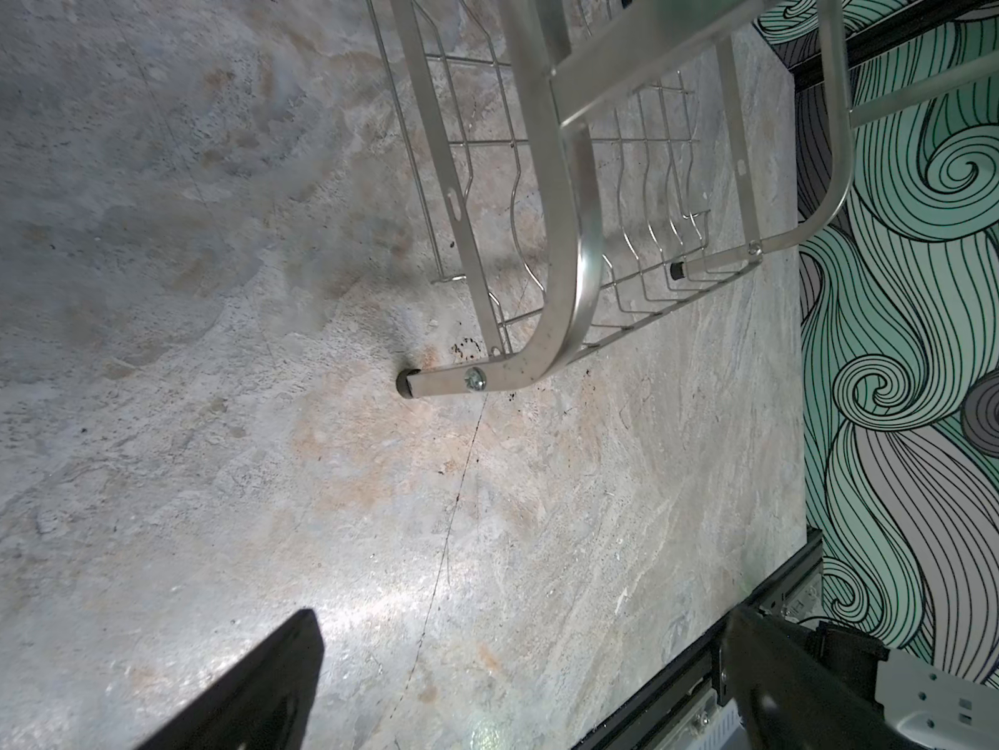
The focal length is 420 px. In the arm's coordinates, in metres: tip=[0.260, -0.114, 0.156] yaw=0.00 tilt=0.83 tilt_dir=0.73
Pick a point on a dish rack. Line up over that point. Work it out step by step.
Dish rack: at (559, 92)
Spot straight below the gripper: (329, 509)
Offset right in the picture ≈ 0.010 m
Offset up in the picture ≈ 0.119 m
Picture right, in the arm's axes = (cos(yaw), sin(yaw)) = (cos(0.00), sin(0.00)) = (1.000, 0.000)
Picture up, in the arm's axes = (-sin(yaw), cos(yaw)) = (0.000, 1.000)
Move = offset right × picture right + offset up × picture up = 0.010 × (1.000, 0.000) + 0.119 × (0.000, 1.000) = (0.010, 0.119) m
Target = tip + move = (0.260, -0.114) + (0.010, 0.119) = (0.270, 0.005) m
Length of the move = √(0.010² + 0.119²) = 0.119 m
Lined up before moving (within 0.02 m)? 0.119 ≥ 0.02, so no
